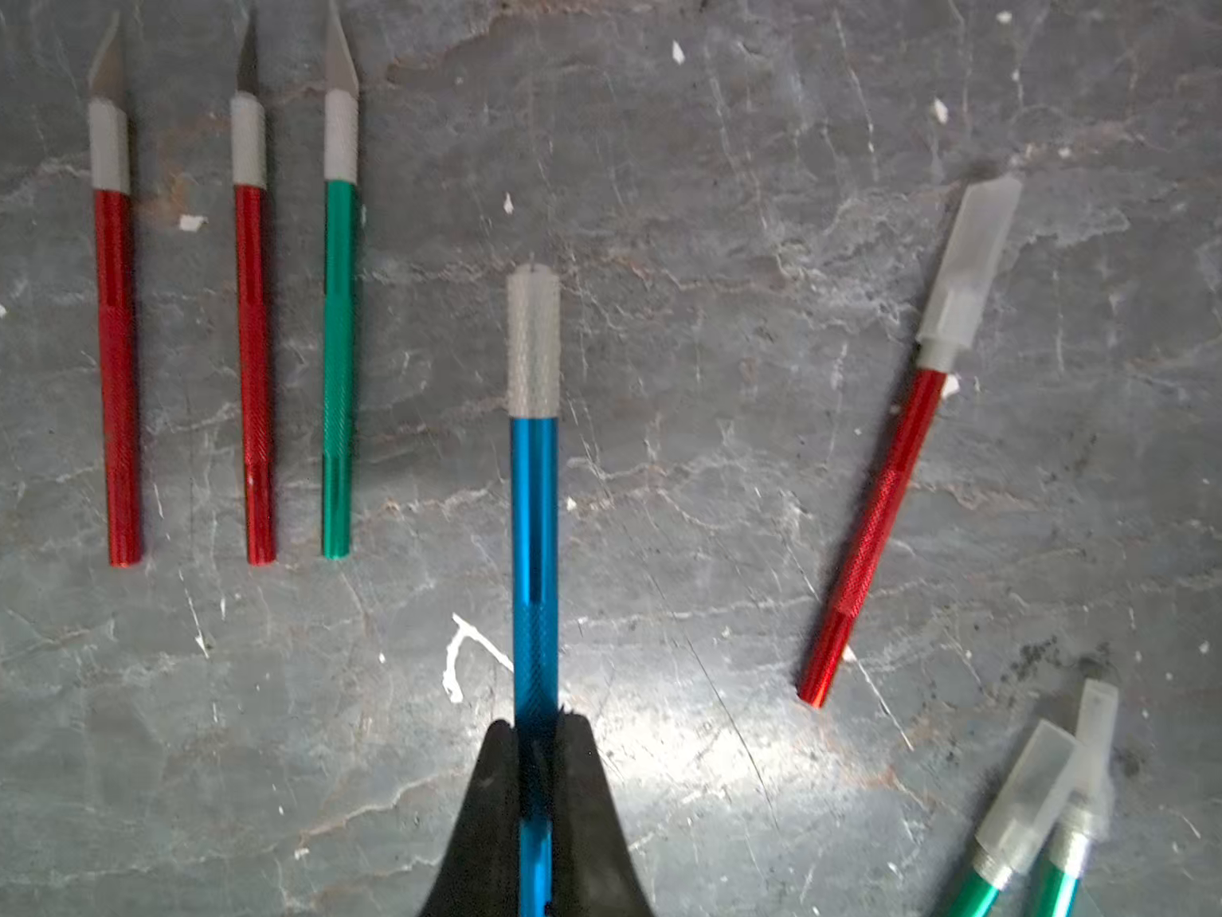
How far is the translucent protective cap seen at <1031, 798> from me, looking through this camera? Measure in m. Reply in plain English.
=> Depth: 0.155 m.
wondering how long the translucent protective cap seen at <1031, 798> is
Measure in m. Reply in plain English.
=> 0.040 m, roughly.
